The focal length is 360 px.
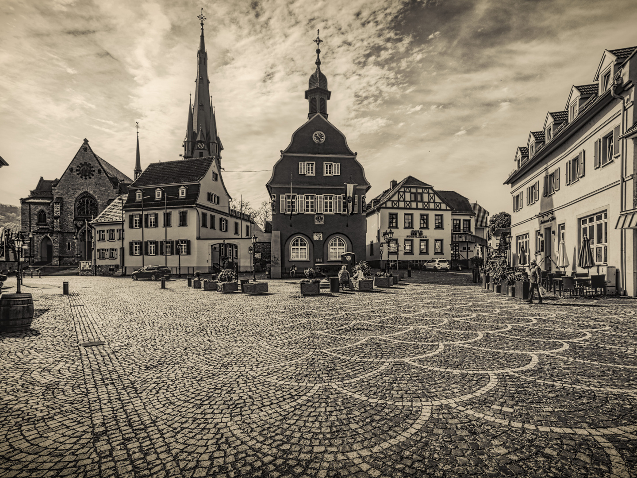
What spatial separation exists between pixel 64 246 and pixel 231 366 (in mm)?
58724

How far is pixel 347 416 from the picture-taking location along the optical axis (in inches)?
167

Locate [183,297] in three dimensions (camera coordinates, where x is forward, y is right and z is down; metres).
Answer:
(17.68, -6.56, 2.82)

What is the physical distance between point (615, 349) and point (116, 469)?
822cm

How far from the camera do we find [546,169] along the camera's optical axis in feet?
74.2

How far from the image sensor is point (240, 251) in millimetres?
42170

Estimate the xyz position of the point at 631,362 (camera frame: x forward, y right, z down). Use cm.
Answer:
(599, 525, 207)

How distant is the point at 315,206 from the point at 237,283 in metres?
14.6

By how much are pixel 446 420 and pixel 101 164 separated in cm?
6185

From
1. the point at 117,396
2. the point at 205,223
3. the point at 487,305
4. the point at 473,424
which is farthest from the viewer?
the point at 205,223

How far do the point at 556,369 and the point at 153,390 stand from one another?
6213 millimetres

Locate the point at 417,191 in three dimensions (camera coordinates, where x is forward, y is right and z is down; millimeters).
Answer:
(46625, 12862, -6111)

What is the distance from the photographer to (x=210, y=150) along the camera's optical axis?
6228cm

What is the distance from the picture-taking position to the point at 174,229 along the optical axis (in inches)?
1548

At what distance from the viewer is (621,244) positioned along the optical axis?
1405cm

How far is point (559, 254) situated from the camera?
1744 centimetres

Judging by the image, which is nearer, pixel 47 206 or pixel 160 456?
pixel 160 456

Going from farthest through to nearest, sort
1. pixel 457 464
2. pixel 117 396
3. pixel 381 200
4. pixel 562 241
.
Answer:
1. pixel 381 200
2. pixel 562 241
3. pixel 117 396
4. pixel 457 464

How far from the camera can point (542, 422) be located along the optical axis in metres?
3.99

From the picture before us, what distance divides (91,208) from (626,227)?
6115 cm

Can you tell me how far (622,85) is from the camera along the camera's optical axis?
13794 mm
